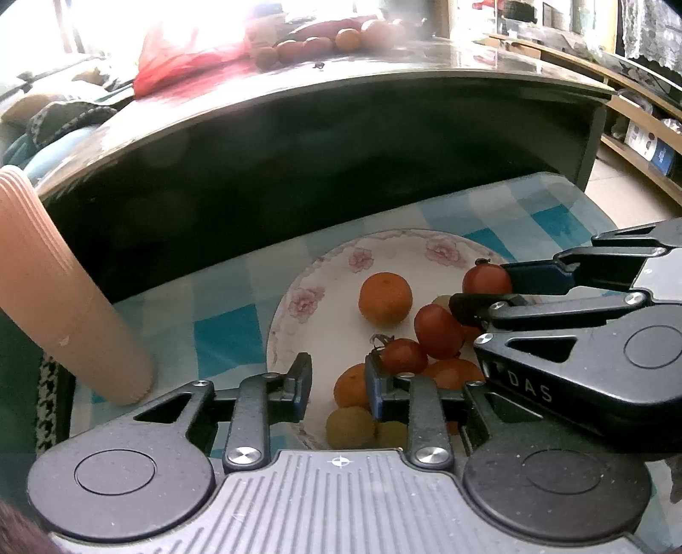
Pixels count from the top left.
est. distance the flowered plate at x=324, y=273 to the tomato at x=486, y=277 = 11cm.
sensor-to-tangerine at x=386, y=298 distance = 20cm.
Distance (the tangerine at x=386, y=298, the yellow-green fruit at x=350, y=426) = 9cm.
